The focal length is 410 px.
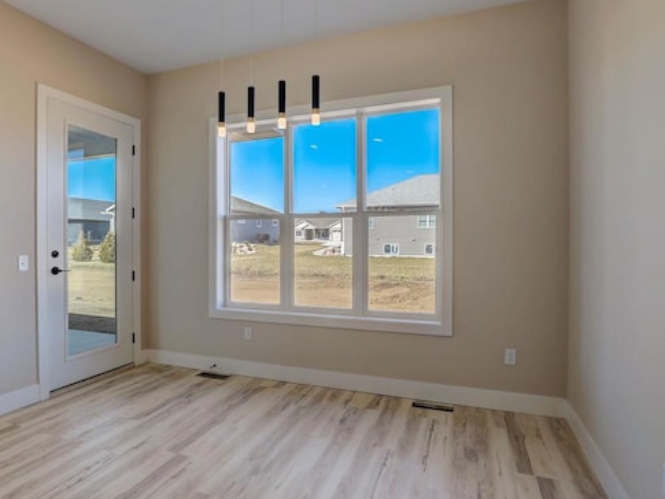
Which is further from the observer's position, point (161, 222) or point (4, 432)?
point (161, 222)

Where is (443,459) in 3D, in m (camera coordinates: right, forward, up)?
(0.65, 2.48, -1.24)

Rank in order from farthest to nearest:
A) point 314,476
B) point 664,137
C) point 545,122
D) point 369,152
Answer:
point 369,152, point 545,122, point 314,476, point 664,137

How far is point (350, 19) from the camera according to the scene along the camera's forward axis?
3325mm

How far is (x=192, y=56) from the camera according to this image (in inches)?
152

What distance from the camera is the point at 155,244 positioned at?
13.8ft

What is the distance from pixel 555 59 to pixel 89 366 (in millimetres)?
4581

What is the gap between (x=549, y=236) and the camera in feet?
10.2

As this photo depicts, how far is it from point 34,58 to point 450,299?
12.5 ft

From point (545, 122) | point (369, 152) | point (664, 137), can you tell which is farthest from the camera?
point (369, 152)

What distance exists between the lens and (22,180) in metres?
3.04

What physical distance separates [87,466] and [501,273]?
3.03 meters

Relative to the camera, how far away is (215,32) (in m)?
3.44

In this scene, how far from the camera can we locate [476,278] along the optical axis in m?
3.28

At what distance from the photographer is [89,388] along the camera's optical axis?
135 inches

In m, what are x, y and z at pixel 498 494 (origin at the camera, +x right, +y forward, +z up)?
(0.84, 2.16, -1.25)

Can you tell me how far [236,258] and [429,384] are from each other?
7.05 feet

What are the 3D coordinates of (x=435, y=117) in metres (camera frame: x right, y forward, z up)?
(0.83, 3.46, 1.09)

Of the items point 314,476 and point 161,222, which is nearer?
point 314,476

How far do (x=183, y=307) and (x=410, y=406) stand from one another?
7.84ft

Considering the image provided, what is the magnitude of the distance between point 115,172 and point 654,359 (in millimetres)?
4221

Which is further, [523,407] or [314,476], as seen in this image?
[523,407]

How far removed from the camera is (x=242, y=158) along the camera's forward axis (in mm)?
4086
